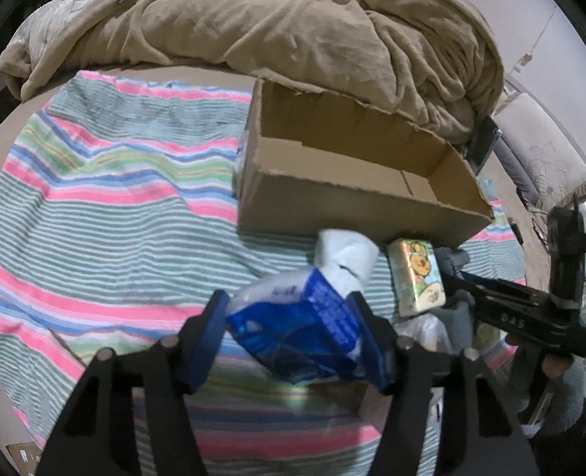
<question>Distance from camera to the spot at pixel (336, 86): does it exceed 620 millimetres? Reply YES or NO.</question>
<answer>NO</answer>
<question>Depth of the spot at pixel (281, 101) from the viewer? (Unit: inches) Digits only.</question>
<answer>7.6</answer>
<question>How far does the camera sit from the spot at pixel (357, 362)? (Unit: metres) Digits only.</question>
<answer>0.087</answer>
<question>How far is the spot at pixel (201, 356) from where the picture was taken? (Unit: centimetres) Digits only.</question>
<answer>7.4</answer>
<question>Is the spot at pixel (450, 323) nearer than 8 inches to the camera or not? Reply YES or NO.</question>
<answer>YES</answer>
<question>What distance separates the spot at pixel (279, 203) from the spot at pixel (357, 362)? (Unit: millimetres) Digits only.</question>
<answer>95</answer>
